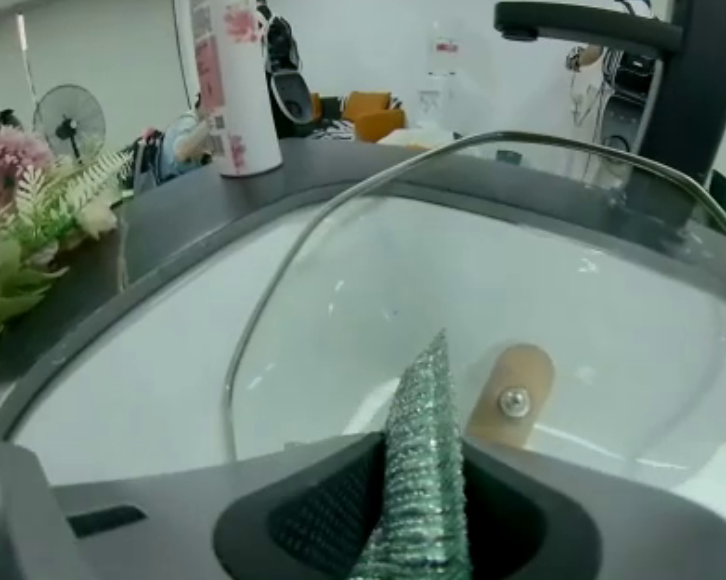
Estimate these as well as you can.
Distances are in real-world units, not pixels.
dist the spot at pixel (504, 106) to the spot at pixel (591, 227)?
The distance from the spot at pixel (504, 106) to the spot at pixel (591, 227) is 2.57m.
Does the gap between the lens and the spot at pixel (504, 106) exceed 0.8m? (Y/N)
Y
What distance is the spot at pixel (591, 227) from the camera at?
The distance from the camera to the spot at pixel (591, 227) is 0.12m.
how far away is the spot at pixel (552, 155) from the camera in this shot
The estimated depth of the spot at pixel (552, 155) from the camera is 1.87m.
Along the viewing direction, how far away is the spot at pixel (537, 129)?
The camera is separated from the spot at pixel (537, 129) by 1.84m.
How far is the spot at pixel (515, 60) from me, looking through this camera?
From the lens, the spot at pixel (515, 60) is about 1.65m away.
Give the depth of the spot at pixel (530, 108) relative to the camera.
The spot at pixel (530, 108) sits 1.79m from the camera.
